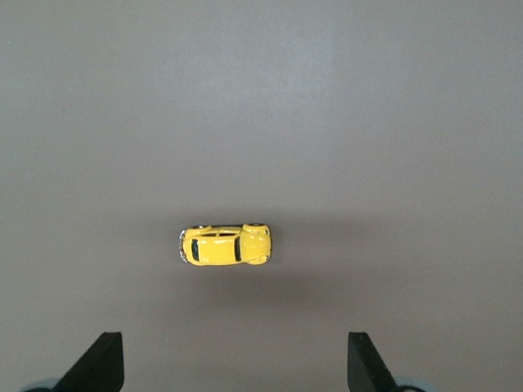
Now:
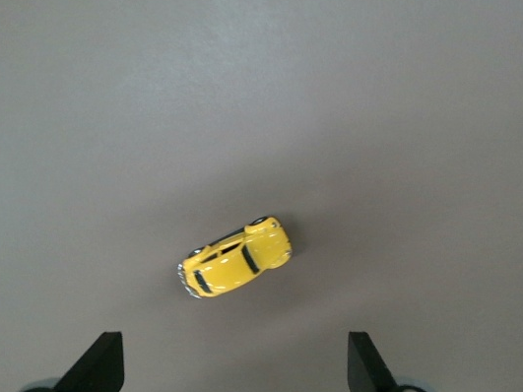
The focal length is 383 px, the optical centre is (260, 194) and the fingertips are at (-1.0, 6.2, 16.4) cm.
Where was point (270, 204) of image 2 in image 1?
[268, 216]
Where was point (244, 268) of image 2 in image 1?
[231, 253]
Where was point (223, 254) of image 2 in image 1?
[219, 236]
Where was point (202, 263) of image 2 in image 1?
[201, 236]
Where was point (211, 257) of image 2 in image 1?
[210, 234]
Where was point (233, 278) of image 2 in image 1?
[219, 257]
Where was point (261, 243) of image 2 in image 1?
[250, 241]
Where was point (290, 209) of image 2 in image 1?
[282, 226]
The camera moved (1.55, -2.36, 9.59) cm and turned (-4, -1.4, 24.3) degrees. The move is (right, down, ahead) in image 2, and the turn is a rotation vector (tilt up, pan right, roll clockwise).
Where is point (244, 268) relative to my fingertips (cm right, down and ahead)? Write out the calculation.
Same point in image 1: (231, 253)
Lens distortion: small
With the camera's turn undone = (231, 253) rotated by (4, 1.4, -24.3) degrees = (261, 231)
Parallax in y = 231 − 268 = -37 px
Pixels from centre = 231 − 194 = 37 px
Depth = (focal length × move down − pixels from centre × move ahead) ÷ parallax = (383 × (-2.36) − 37 × 9.59) ÷ (-37) = (-903.88 − 354.83) ÷ (-37) = -1258.71 ÷ (-37) = 34.0 cm
Right of the camera = (x − centre x) × depth ÷ focal length = (244 − 260) × 34.0 ÷ 383 = -1.4 cm
Down from the camera = (y − centre y) × depth ÷ focal length = (268 − 194) × 34.0 ÷ 383 = 6.6 cm
From the fingertips = (right, down, depth) − fingertips = (-1.4, 6.6, 34.0) − (-1.0, 6.2, 16.4) = (-0.4, 0.4, 17.6) cm
Is that point where the fingertips would close? no
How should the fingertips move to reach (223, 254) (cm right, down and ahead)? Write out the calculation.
Same point in image 1: (219, 236)
Lens distortion: small
With the camera's turn undone = (219, 236) rotated by (4, 1.4, -24.3) degrees = (244, 221)
Parallax in y = 221 − 254 = -33 px
Pixels from centre = 221 − 194 = 27 px
Depth = (focal length × move down − pixels from centre × move ahead) ÷ parallax = (383 × (-2.36) − 27 × 9.59) ÷ (-33) = (-903.88 − 258.93) ÷ (-33) = -1162.81 ÷ (-33) = 35.2 cm
Right of the camera = (x − centre x) × depth ÷ focal length = (223 − 260) × 35.2 ÷ 383 = -3.4 cm
Down from the camera = (y − centre y) × depth ÷ focal length = (254 − 194) × 35.2 ÷ 383 = 5.5 cm
From the fingertips = (right, down, depth) − fingertips = (-3.4, 5.5, 35.2) − (-1.0, 6.2, 16.4) = (-2.4, -0.7, 18.8) cm
Is that point where the fingertips would close? no
